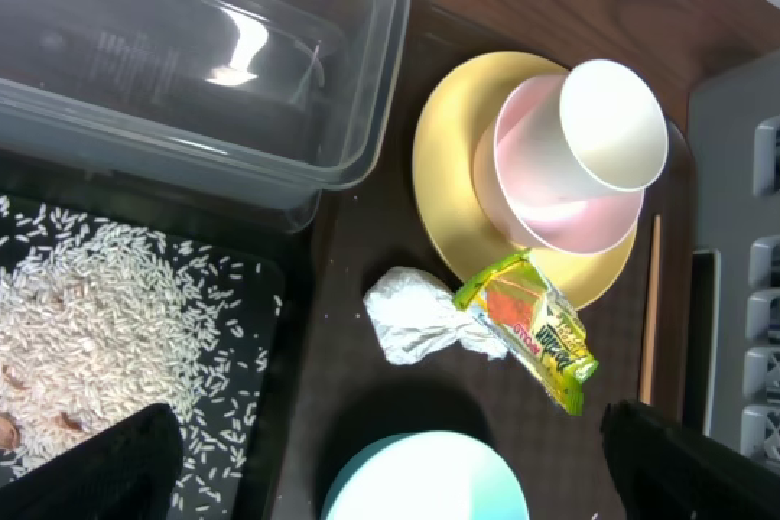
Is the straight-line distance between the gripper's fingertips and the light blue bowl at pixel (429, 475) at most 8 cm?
no

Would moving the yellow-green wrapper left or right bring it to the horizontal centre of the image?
left

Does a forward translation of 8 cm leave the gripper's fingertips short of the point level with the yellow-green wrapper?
yes

